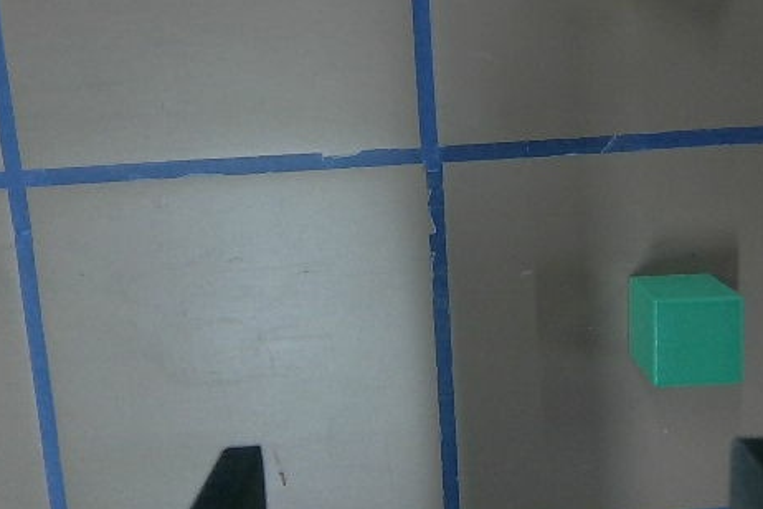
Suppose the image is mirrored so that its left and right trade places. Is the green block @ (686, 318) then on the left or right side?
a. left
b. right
a.

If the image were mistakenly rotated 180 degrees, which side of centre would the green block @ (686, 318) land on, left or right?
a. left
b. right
a.

